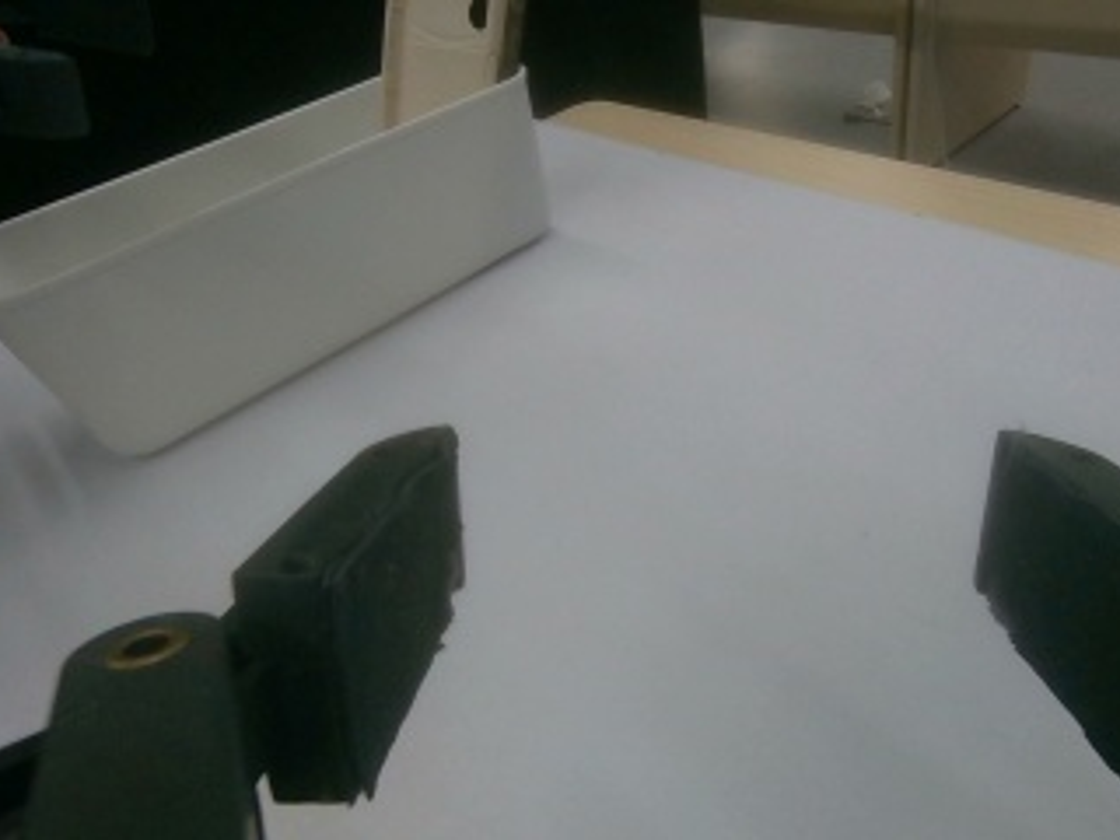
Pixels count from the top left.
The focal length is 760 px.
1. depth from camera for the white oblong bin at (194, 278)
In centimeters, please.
33.0 centimeters
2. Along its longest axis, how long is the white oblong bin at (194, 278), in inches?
10.0 inches
